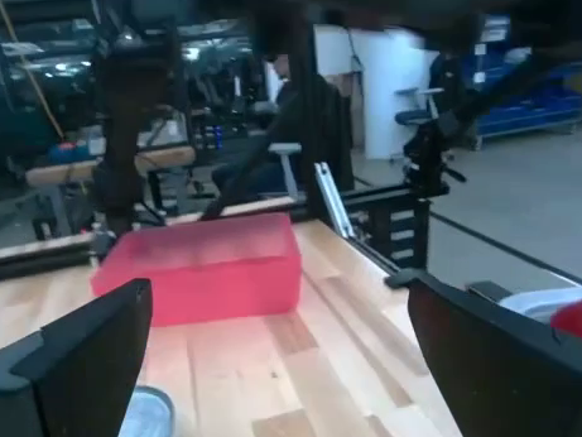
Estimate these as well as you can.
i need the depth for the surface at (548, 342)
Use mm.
It's 73 millimeters away.
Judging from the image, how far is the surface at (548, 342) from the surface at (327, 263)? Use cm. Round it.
approx 54 centimeters
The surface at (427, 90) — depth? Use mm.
3972 millimeters.
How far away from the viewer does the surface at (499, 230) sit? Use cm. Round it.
Its depth is about 278 centimeters.
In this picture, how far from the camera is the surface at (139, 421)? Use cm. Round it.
30 centimeters, roughly.
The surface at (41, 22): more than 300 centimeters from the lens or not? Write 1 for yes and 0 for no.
1
